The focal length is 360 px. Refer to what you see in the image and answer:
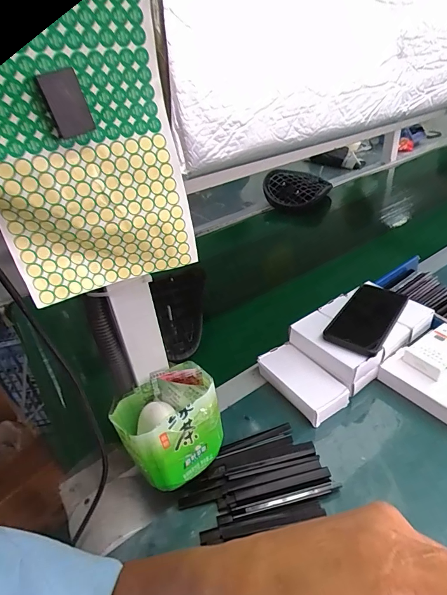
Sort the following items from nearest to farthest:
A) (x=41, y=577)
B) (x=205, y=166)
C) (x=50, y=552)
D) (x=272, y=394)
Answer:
(x=41, y=577)
(x=50, y=552)
(x=205, y=166)
(x=272, y=394)

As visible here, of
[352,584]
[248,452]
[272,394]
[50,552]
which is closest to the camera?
[352,584]

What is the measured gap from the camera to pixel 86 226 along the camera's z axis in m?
0.288

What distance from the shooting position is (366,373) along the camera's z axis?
51.6cm

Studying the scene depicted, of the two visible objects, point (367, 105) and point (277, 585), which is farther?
point (367, 105)

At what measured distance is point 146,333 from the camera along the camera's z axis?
384 mm

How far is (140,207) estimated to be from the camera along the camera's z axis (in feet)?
0.996

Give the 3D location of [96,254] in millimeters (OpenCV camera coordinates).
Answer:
(-108, -37, 310)

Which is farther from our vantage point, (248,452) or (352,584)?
(248,452)

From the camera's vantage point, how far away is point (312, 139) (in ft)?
1.411

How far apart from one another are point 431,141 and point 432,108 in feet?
5.612

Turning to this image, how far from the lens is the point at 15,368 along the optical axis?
1353 mm

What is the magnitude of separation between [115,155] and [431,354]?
482mm

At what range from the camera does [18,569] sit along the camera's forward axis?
0.219 m

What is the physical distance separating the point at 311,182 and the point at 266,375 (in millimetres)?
949

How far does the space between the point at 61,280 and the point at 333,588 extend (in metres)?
0.265

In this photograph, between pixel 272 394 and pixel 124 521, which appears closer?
pixel 124 521

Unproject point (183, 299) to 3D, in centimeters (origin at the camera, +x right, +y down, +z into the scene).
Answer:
(-7.6, 0.4, 69.4)

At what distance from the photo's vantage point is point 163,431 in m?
0.358

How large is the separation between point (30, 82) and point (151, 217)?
12.1 centimetres

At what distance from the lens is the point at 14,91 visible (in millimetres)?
235

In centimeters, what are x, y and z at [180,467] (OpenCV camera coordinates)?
(-4.6, 17.9, 38.2)

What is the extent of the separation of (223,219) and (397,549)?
3.558 feet
